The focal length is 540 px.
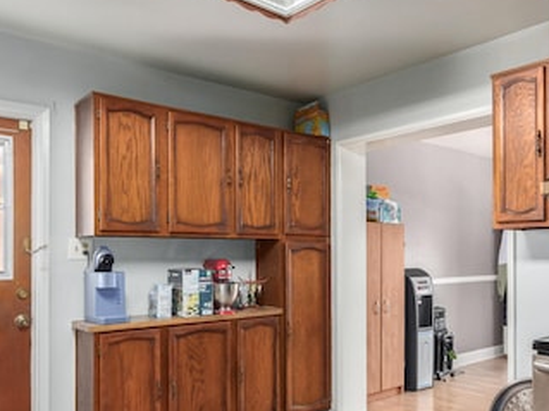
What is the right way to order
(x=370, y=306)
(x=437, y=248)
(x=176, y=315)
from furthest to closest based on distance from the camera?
(x=437, y=248), (x=370, y=306), (x=176, y=315)

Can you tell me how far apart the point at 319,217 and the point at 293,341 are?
944 mm

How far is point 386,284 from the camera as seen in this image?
483 centimetres

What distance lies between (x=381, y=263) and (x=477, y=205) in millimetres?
2291

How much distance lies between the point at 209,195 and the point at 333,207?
41.3 inches

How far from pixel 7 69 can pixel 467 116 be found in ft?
8.68

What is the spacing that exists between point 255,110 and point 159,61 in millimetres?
889

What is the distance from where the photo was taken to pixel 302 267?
13.0 feet

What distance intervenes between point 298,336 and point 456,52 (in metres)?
2.22

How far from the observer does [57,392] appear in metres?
3.28

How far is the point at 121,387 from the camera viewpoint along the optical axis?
314 cm

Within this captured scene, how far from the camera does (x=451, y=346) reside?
5441 mm

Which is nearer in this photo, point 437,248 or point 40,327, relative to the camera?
point 40,327

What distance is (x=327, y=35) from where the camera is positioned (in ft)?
10.1

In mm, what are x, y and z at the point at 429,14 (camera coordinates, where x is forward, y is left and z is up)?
(2759, -808, 985)

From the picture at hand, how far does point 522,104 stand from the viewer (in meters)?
2.48

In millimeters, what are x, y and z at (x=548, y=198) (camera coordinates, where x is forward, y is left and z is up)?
(2357, -1265, 33)

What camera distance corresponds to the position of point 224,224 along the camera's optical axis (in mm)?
3649

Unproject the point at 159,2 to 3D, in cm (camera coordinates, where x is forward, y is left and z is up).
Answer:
(276, 54, 98)

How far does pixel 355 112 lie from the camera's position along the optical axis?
403 centimetres

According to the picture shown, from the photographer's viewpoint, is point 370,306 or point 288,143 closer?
point 288,143

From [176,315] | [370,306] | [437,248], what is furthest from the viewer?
[437,248]

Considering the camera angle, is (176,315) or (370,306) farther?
(370,306)
